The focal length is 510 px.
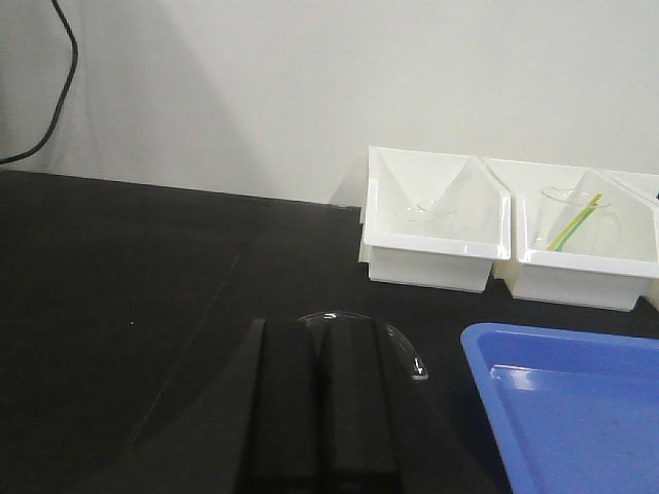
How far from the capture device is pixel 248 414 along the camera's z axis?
78 mm

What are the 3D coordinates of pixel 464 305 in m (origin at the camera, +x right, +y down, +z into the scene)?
(0.158, 0.087, 0.545)

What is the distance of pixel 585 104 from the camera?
0.747 m

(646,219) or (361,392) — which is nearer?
(361,392)

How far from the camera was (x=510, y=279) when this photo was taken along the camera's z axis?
0.575 meters

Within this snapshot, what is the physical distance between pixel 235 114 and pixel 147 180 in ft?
0.629

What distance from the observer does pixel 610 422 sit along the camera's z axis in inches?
15.30

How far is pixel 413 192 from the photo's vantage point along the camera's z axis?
2.457 feet

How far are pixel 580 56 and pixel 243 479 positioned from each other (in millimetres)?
811

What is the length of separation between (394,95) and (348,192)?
0.169 metres

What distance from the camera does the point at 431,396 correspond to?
1.321 ft

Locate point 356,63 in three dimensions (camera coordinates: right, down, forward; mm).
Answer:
(58, -241, 758)

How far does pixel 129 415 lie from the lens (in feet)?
1.184

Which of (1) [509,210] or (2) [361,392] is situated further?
(1) [509,210]

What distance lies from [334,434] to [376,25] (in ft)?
2.427

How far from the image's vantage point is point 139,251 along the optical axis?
0.608 m

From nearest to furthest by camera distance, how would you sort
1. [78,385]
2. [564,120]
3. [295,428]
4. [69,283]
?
[295,428]
[78,385]
[69,283]
[564,120]

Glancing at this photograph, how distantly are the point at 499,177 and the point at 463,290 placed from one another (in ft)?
0.740

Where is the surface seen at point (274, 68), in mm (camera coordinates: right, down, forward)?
(-66, -238, 772)

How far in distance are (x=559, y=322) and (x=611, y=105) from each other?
15.44 inches

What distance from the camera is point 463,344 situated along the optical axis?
1.375 feet

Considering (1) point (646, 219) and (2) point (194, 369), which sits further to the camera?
(1) point (646, 219)

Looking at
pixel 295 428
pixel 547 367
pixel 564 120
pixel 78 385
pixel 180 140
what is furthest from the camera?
pixel 180 140
